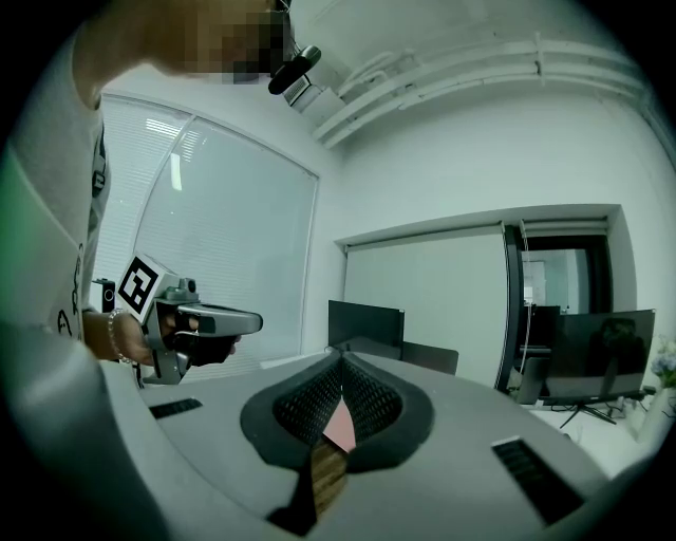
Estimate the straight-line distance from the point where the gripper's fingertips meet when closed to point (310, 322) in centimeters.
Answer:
136.5

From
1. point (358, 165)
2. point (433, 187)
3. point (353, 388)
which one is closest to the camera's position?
point (353, 388)

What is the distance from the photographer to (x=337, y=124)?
1250 millimetres

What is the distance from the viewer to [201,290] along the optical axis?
814 millimetres

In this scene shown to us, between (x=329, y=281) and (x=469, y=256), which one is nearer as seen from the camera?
(x=469, y=256)

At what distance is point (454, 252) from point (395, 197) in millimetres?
629

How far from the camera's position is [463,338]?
2.813ft

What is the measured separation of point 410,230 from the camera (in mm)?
1175

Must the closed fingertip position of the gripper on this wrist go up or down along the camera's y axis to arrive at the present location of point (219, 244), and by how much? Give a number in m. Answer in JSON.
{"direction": "up", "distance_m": 0.239}

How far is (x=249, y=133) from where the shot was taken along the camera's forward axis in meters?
0.965

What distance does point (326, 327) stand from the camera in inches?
59.43

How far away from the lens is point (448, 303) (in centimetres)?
96.4

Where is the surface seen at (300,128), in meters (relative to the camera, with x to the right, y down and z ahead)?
(-0.413, -1.531, 1.326)

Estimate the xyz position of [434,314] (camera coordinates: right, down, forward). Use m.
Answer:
(0.676, 0.296, 1.019)

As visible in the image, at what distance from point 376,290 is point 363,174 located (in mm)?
1170

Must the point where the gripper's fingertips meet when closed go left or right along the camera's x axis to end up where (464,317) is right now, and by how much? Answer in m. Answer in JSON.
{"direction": "right", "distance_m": 0.831}

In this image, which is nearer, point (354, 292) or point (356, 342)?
point (356, 342)

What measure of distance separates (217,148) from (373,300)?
5.812ft

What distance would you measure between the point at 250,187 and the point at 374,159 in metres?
1.219

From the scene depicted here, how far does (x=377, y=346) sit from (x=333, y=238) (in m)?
1.104

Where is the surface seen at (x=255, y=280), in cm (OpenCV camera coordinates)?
(-61.2, 5.7, 107.7)

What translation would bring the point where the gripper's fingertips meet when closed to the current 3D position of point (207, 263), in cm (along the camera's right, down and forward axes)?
(-83.5, -11.1, 74.2)

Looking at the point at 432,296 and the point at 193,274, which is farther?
the point at 432,296

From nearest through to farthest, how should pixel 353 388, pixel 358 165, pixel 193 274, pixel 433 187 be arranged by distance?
pixel 353 388
pixel 193 274
pixel 433 187
pixel 358 165

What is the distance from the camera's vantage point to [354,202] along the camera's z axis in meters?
1.504

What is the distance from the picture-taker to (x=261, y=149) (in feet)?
3.536

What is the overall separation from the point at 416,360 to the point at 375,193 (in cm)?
135.3
